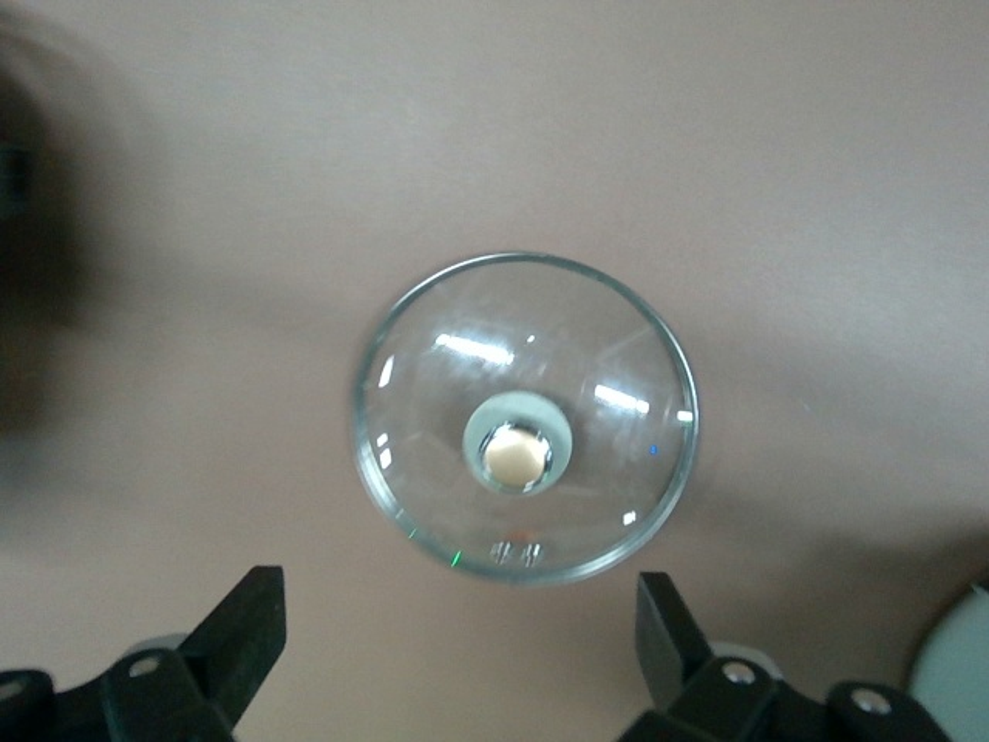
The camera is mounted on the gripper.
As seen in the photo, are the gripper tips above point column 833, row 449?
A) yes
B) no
B
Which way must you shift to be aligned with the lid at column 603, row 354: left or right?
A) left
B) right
B
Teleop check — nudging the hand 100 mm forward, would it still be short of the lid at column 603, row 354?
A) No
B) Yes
B
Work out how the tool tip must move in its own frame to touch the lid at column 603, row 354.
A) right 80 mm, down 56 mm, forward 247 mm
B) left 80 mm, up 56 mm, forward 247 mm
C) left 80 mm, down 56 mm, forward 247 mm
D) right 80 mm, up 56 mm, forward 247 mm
D
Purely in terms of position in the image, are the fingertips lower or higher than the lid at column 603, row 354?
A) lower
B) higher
A
